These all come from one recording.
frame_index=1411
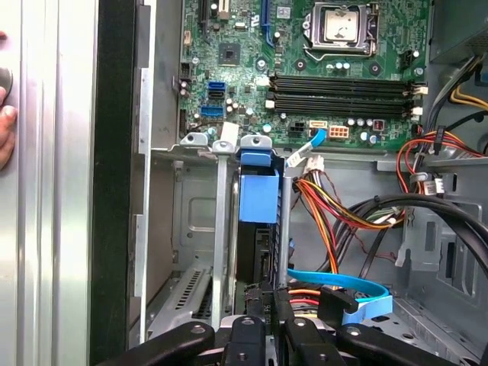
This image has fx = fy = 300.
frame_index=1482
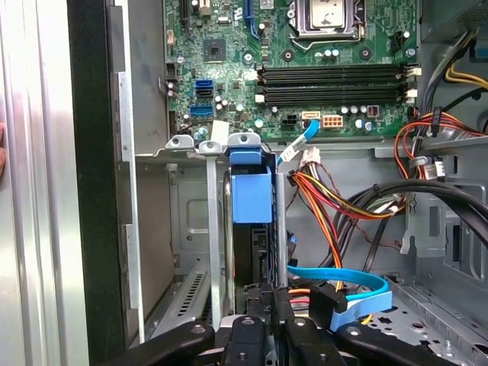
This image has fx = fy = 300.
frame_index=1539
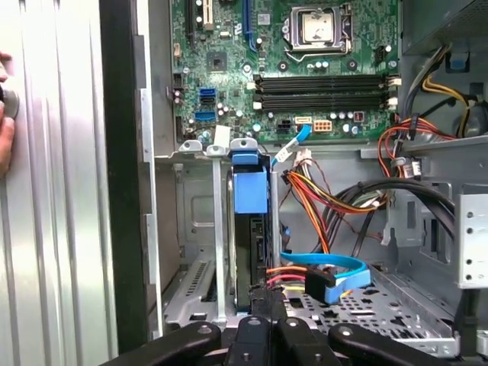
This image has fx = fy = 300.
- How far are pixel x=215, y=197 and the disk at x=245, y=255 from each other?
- 4.5 cm.
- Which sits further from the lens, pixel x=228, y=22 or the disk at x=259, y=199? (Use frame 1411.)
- Pixel x=228, y=22.
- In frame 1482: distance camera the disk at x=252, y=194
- 16.5 cm.
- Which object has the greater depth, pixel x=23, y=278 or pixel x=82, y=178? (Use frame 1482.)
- Pixel x=23, y=278.
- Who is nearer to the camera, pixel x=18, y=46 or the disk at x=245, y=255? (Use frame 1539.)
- The disk at x=245, y=255.
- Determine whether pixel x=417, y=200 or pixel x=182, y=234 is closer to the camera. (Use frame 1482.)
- Pixel x=417, y=200.
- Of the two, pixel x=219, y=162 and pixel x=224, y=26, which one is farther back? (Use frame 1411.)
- Pixel x=224, y=26.
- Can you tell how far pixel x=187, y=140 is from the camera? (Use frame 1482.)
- 16.2 cm.
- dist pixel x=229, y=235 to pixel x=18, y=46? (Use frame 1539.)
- 35.5 cm.
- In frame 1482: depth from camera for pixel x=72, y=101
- 14.6 cm.
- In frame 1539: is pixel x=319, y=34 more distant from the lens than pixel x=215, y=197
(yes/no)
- Yes.
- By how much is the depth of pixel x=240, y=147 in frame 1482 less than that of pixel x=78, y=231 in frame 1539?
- 20.2 cm.
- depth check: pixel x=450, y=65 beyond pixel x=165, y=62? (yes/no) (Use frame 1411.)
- Yes.
